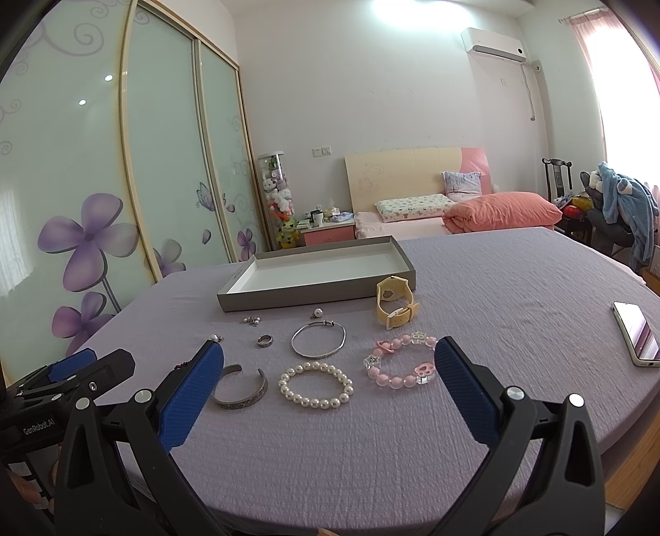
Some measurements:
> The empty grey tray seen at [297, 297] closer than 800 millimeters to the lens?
yes
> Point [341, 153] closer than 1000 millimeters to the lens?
no
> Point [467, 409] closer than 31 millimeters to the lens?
no
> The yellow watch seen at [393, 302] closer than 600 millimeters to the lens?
yes
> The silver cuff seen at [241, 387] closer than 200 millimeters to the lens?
no
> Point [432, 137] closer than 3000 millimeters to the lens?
yes
